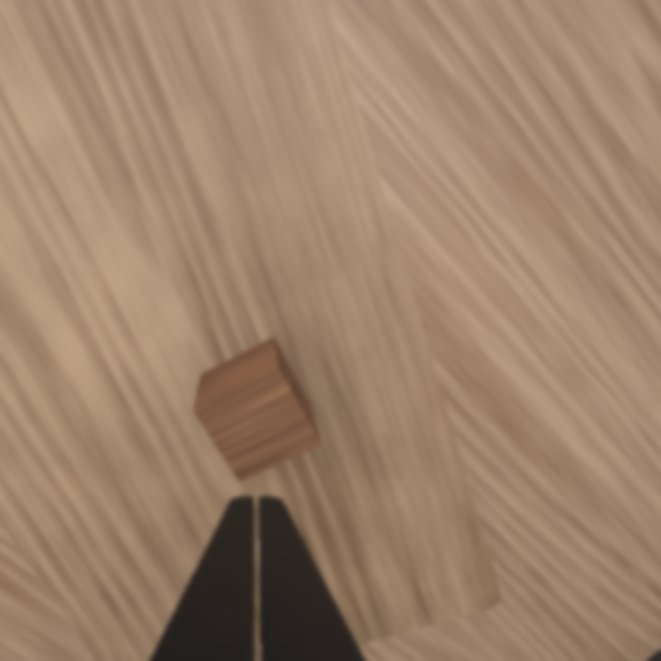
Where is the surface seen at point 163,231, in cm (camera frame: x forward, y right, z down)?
(19.8, -7.0, -3.9)

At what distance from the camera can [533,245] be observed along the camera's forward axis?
0.23m

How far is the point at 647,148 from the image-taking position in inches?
8.70

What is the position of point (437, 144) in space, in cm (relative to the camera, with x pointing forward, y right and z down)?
(20.7, 3.4, -6.8)

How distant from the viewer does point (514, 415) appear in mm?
248

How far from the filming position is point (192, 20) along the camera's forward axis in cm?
17.9

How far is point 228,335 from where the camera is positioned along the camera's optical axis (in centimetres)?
21.5

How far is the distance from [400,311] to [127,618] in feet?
0.70

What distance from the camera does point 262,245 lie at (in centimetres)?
20.6

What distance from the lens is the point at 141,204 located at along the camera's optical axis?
0.19 m

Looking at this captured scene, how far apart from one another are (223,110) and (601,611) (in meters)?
0.31

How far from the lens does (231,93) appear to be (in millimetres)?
188
